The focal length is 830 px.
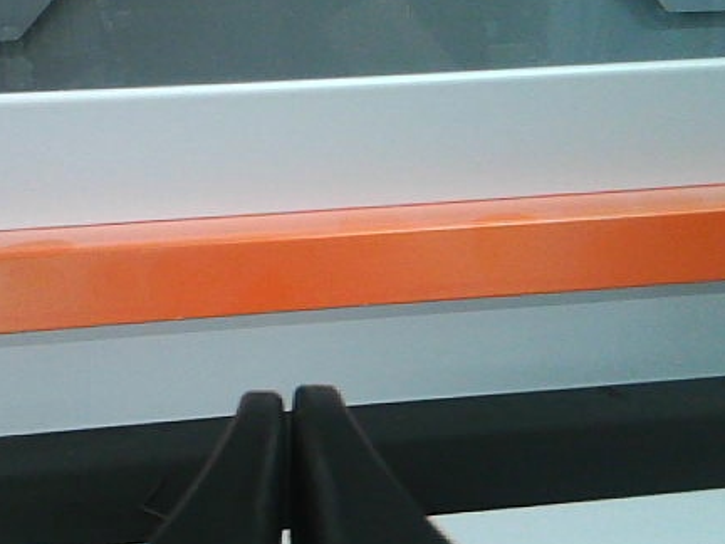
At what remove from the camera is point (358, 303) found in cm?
22.3

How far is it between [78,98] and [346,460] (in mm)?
157

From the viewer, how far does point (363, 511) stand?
0.084m

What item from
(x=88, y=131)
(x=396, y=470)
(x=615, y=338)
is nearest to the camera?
(x=88, y=131)

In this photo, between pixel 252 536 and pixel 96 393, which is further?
pixel 96 393

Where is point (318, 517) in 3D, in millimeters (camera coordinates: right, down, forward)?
(-5, 25, 85)

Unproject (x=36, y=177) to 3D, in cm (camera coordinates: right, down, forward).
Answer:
(-8.9, -2.6, 22.0)

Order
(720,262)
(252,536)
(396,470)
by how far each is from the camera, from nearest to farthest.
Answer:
(252,536), (720,262), (396,470)

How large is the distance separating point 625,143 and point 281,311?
0.370 ft

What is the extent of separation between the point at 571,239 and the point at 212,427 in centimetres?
14.1

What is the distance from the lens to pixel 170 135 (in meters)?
0.222

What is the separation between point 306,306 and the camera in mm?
221

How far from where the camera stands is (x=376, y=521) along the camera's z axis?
8.3 cm

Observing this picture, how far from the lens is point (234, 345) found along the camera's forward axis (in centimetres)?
23.6

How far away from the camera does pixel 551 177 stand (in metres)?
0.248

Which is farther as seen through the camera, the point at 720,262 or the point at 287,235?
the point at 720,262

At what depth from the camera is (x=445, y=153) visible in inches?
9.42

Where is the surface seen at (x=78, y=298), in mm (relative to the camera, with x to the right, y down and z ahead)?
(-74, 7, 209)

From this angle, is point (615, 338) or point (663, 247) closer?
point (663, 247)

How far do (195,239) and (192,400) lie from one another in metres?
0.053

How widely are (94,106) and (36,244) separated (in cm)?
4.0

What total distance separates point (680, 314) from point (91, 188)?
0.585 feet

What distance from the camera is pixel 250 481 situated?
0.089 meters
